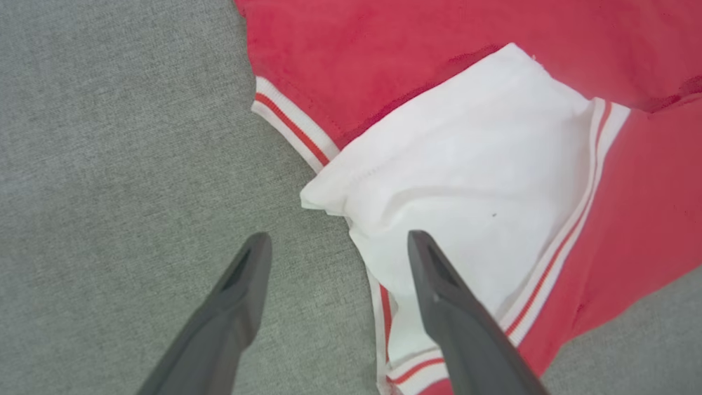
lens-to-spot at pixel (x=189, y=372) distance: 2.4 in
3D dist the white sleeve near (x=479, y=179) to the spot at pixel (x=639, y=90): 4.7 in
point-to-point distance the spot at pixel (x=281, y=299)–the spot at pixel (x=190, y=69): 5.1 in
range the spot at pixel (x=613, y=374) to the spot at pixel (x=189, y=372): 9.4 in
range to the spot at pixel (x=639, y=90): 7.7 in
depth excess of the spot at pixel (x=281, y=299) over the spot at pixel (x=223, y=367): 4.4 in
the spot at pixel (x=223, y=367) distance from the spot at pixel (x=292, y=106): 5.1 in
